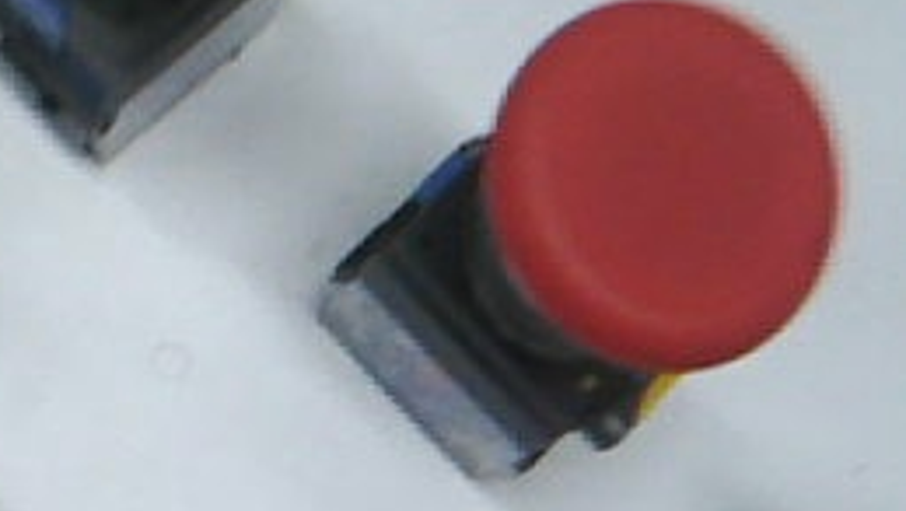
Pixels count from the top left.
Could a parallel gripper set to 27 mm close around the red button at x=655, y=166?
No.
